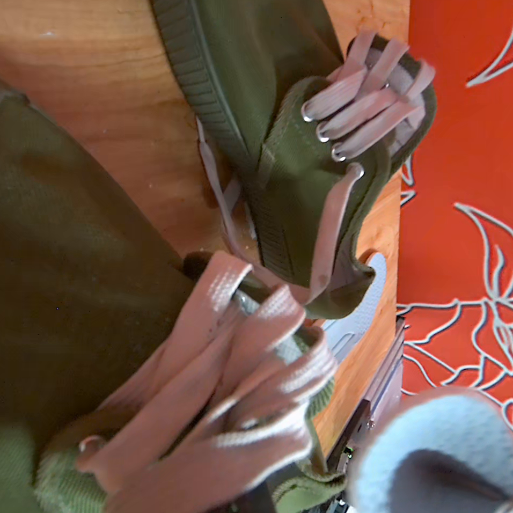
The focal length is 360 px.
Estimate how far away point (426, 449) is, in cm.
15.4
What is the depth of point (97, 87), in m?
0.152
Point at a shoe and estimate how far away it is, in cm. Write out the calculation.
Position in the image: (315, 124)
Edges: (215, 144), (418, 61)
Apparent size = sqrt((418 - 215)^2 + (144 - 61)^2) = 219 px
Physical size ≈ 10.8 cm
Depth = focal length * physical size / apparent size = 360 * 10.8 / 219 = 17.8 cm
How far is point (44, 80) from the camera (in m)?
0.135
